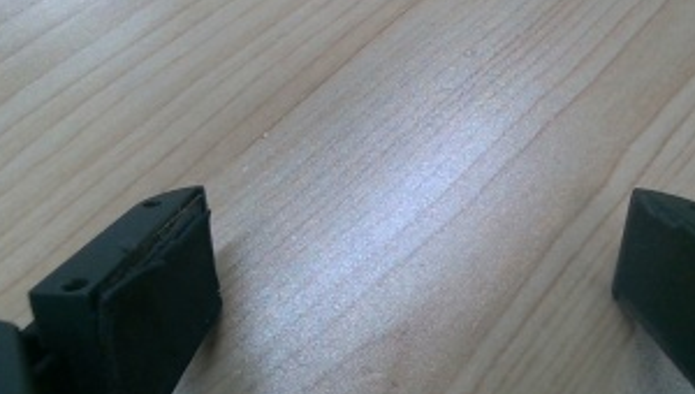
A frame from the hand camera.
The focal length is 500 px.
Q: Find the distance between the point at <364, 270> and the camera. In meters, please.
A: Approximately 0.105 m.
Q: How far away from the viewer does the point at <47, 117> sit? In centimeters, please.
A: Looks like 12.6 cm.
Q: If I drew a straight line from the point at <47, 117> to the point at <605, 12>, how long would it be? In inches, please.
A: 5.7 in or so.
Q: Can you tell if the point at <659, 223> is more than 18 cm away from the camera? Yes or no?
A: no
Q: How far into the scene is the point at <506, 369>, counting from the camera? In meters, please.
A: The depth is 0.094 m.
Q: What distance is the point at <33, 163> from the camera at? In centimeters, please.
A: Its depth is about 12.0 cm.
